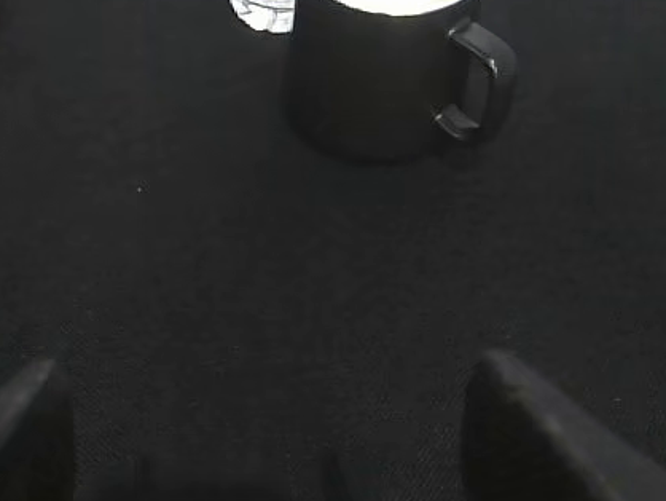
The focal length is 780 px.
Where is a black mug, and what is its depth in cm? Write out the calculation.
Pixel: (392, 34)
Endpoints: (292, 35), (493, 35)
Size in pixels = 493 − 292 = 201 px
Actual size ≈ 8.4 cm
Distance = focal length × actual size ÷ size in pixels = 780 × 8.4 ÷ 201 = 32.6 cm
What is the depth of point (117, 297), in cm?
31.3
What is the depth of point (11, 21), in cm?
41.5
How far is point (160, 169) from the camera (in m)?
0.353
